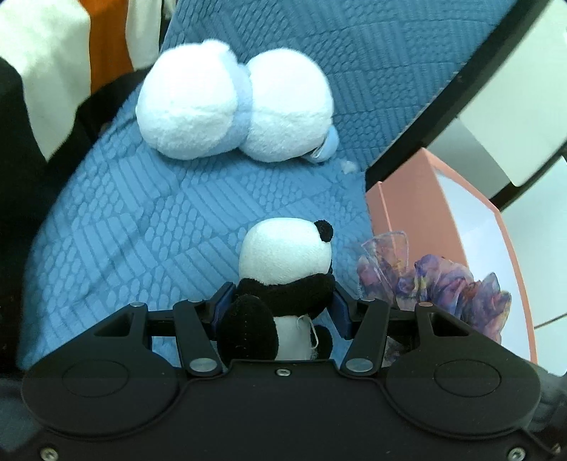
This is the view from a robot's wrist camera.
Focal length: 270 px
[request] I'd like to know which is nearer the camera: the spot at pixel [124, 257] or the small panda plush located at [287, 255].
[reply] small panda plush located at [287, 255]
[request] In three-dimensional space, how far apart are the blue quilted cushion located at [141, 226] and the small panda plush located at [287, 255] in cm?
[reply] 15
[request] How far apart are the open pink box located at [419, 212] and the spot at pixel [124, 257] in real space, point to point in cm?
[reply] 32
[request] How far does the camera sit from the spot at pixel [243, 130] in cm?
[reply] 25
